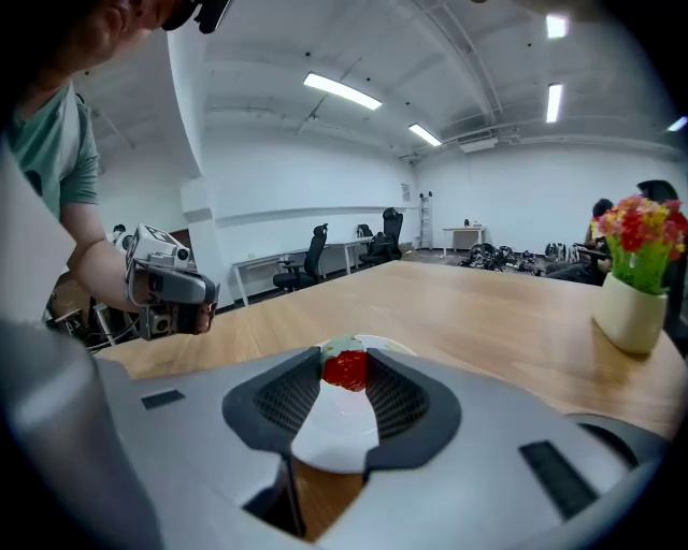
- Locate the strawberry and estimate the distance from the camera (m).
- 346,368, 0.09 m
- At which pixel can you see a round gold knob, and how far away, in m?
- This image doesn't seem to have a round gold knob in it.
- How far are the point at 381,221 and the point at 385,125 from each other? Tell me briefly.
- Around 2.40 m.
